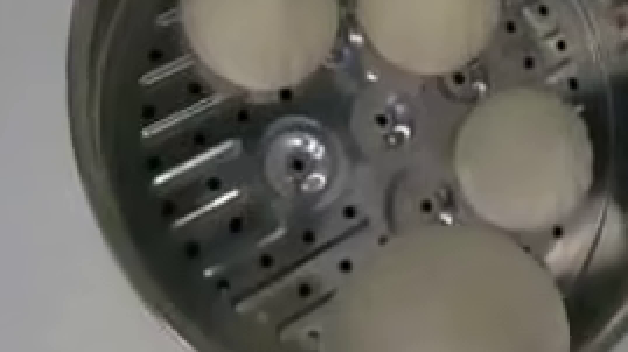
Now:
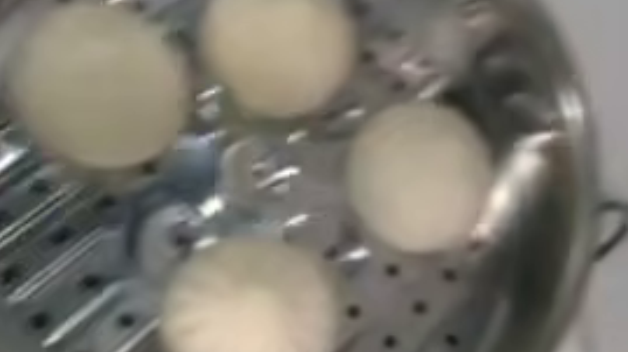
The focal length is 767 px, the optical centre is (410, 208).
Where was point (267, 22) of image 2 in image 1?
out of view
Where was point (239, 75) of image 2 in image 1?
[386, 28]
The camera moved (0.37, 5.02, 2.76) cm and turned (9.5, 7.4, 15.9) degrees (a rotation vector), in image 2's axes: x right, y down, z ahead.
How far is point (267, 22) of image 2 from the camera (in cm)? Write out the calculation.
Match in image 1: out of view, so can't triangulate
Depth ≈ 36.1 cm
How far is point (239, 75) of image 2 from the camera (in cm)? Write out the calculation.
Match in image 1: (386, 28)
Lens distortion: small
With the camera's turn undone = (386, 28) rotated by (-9.5, -7.4, -15.9) degrees = (258, 182)
Disparity in y = 182 - 75 = 107 px
Pixels from centre = 182 - 208 = -26 px
Depth = (focal length * move down - pixels from centre * move ahead) / disparity = (767 * 5.02 - (-26) * 2.76) / 107 = (3850.34 - (-71.76)) / 107 = 3922.1 / 107 = 36.7 cm
